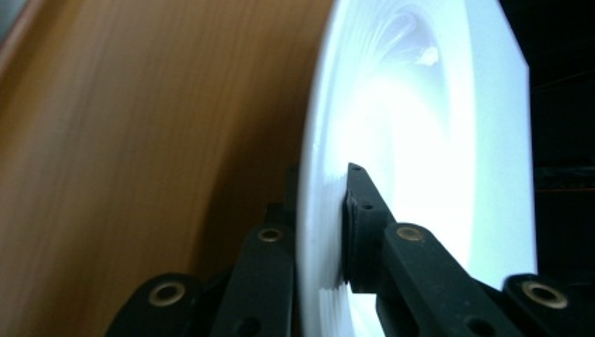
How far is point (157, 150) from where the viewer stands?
104 millimetres

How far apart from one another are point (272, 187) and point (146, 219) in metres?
0.05

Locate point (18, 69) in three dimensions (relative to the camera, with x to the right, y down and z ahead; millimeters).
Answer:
(-73, -26, 80)

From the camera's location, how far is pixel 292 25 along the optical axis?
0.501ft

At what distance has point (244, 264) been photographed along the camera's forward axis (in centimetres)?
6.3

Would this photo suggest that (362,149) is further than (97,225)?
Yes

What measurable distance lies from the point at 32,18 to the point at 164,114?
0.134 ft

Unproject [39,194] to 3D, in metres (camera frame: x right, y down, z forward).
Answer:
(-0.070, 0.007, 0.082)

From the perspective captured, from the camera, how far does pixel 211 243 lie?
0.372 feet

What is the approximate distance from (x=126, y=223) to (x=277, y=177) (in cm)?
6.2

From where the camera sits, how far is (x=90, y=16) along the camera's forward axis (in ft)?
0.31

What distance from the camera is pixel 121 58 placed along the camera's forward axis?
9.9 centimetres

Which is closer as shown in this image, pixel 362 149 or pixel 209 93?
pixel 209 93

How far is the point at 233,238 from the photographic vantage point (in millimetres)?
120

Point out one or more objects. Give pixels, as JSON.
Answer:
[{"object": "tray", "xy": [409, 121]}]

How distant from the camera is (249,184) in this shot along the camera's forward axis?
0.417 feet
